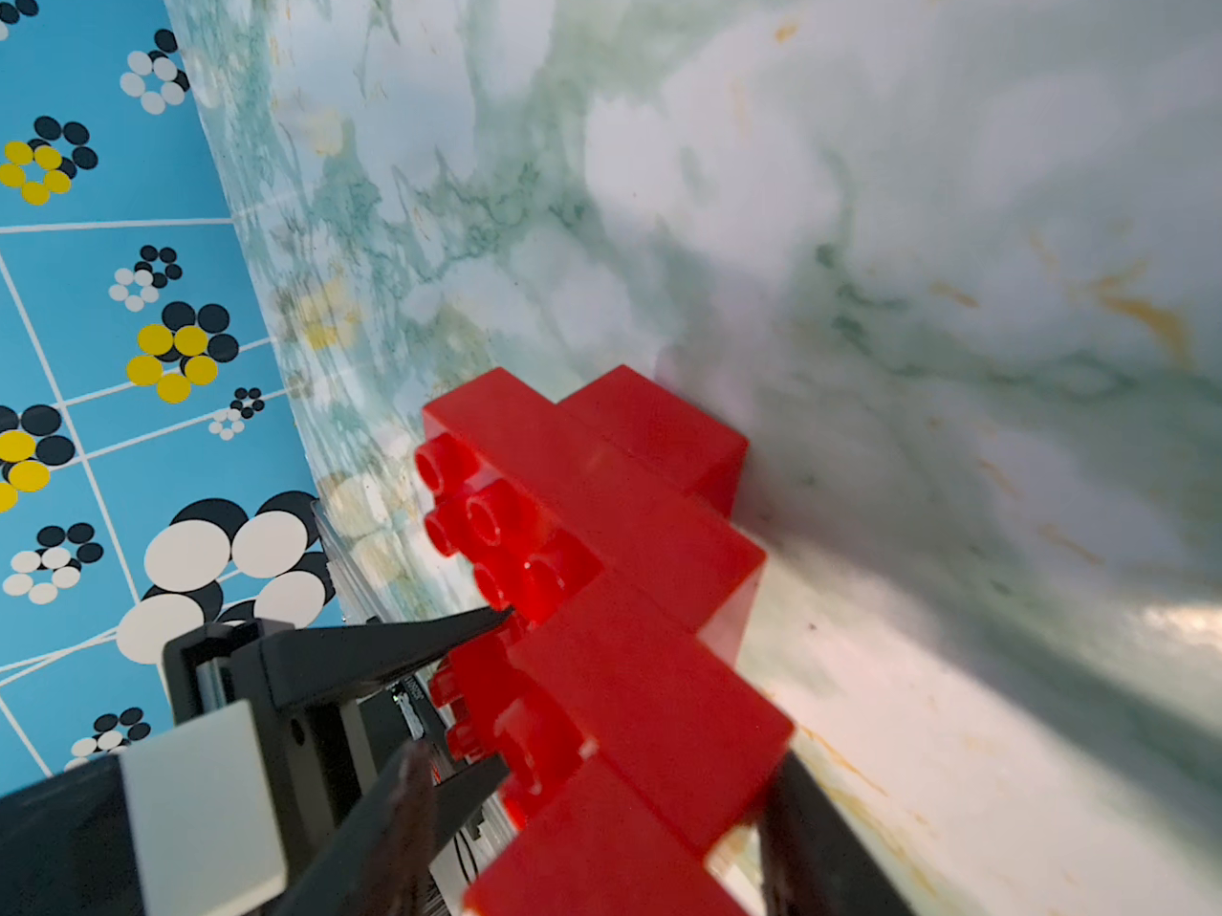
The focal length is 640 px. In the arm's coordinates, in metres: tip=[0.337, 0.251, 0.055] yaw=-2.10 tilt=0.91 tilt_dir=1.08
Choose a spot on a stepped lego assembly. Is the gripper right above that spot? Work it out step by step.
Stepped lego assembly: at (637, 547)
Spot straight below the gripper: (780, 625)
Error right in the picture ≈ -0.009 m
Error up in the picture ≈ 0.026 m
Picture right, in the arm's axes = (cos(yaw), sin(yaw)) = (cos(-2.10), sin(-2.10)) = (-0.505, -0.863)
Picture up, in the arm's axes = (-sin(yaw), cos(yaw)) = (0.863, -0.505)
Move = error right × picture right + error up × picture up = -0.009 × (-0.505, -0.863) + 0.026 × (0.863, -0.505) = (0.027, -0.005) m
New position = tip + move = (0.337, 0.251) + (0.027, -0.005) = (0.364, 0.246) m
Distance to move = √(0.027² + (-0.005)²) = 0.027 m
Lined up (within 0.02 m)? 0.027 ≥ 0.02, so no
